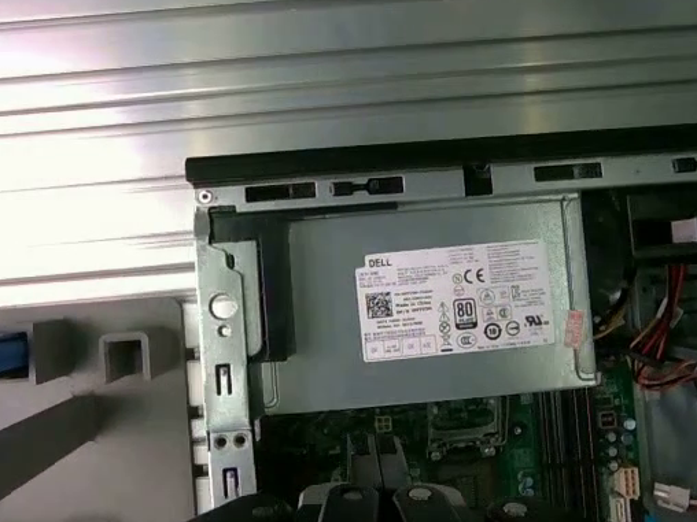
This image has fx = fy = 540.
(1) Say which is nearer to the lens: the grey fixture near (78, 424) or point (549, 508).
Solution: point (549, 508)
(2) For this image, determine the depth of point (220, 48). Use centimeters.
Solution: 37.5 cm
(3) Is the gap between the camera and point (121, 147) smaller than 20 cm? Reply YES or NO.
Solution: NO
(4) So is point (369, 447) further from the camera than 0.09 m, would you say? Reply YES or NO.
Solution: YES
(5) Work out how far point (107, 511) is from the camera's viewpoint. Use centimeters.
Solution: 35.8 cm
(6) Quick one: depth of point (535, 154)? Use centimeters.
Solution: 21.0 cm
